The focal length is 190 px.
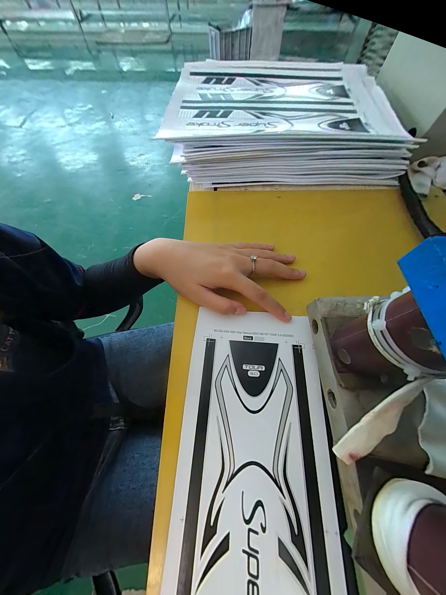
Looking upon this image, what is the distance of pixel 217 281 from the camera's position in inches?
7.69

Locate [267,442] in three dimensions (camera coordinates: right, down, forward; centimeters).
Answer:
(3.8, 12.5, 16.3)

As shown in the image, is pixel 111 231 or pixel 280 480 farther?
pixel 111 231

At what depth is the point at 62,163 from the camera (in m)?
1.75

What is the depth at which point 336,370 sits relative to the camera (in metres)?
0.14

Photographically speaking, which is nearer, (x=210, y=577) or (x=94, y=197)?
(x=210, y=577)

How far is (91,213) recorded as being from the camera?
148.8 centimetres

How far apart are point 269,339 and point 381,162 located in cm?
31.6

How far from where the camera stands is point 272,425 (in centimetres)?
16.8

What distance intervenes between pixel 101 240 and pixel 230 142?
140.5cm

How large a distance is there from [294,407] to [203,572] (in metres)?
0.13

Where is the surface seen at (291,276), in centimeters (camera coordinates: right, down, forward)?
(8.1, -2.6, 22.5)

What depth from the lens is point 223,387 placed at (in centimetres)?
18.2

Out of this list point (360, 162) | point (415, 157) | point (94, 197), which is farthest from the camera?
point (94, 197)

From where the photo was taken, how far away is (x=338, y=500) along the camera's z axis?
0.14m

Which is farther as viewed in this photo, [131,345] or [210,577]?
[131,345]

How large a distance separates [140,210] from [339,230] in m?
1.49

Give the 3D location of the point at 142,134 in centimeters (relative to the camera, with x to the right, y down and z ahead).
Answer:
(-78.7, -158.5, 184.4)

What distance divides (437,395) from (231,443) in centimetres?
16.2

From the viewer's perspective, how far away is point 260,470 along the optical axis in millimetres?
155

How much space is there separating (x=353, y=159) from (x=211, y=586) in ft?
1.53

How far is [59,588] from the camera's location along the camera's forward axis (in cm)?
65.2

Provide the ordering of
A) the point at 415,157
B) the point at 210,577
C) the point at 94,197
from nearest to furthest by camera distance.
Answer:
the point at 210,577, the point at 415,157, the point at 94,197
